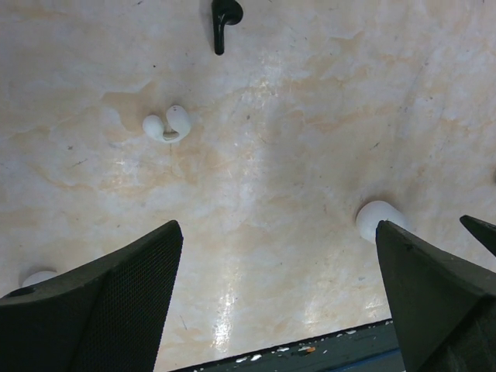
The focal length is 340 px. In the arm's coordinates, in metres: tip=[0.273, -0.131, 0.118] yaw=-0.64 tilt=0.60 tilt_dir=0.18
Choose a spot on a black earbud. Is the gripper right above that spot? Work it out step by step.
Black earbud: at (224, 15)
Spot straight below the gripper: (215, 156)
Offset right in the picture: about 0.007 m
Offset up in the picture: about 0.088 m
Picture right, in the arm's axes = (cos(yaw), sin(yaw)) = (cos(-0.64), sin(-0.64)) = (0.802, -0.597)
Picture up, in the arm's axes = (-sin(yaw), cos(yaw)) = (0.597, 0.802)
Move = offset right * picture right + offset up * picture up = 0.007 * (0.802, -0.597) + 0.088 * (0.597, 0.802) = (0.058, 0.066) m
Goal = tip + move = (0.273, -0.131) + (0.058, 0.066) = (0.331, -0.065) m
Distance to move = sqrt(0.058^2 + 0.066^2) = 0.088 m
Lined up (within 0.02 m)? 0.088 >= 0.02, so no
